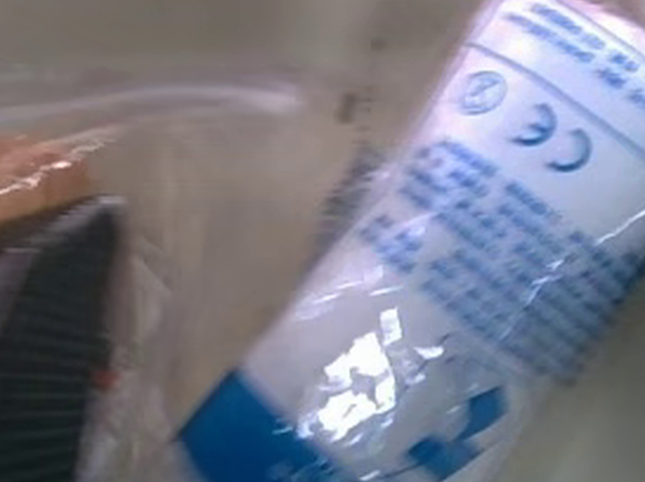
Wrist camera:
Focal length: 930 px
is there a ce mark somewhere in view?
yes, there's a ce mark printed in blue.
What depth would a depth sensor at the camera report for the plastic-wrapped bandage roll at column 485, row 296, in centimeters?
9.3
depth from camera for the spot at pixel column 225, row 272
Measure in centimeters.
11.2
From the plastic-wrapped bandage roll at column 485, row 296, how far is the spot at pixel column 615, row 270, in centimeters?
1.4
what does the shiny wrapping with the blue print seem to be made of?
clear plastic
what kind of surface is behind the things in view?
it's a plain, blurry greyish-beige surface.
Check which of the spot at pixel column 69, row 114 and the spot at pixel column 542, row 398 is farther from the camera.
spot at pixel column 69, row 114
